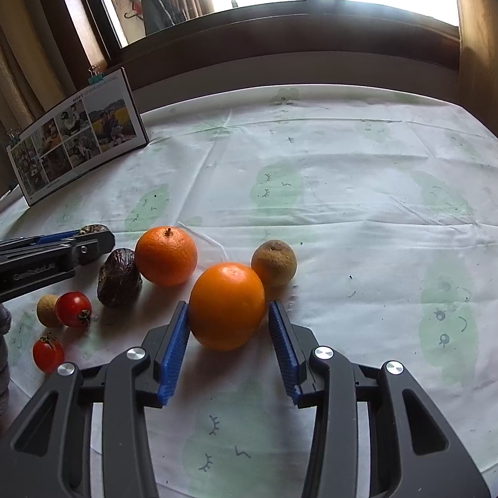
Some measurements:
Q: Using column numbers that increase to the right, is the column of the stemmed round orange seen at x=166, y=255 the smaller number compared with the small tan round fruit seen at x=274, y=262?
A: yes
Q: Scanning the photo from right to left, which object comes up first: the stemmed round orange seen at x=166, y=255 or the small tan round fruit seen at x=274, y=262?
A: the small tan round fruit
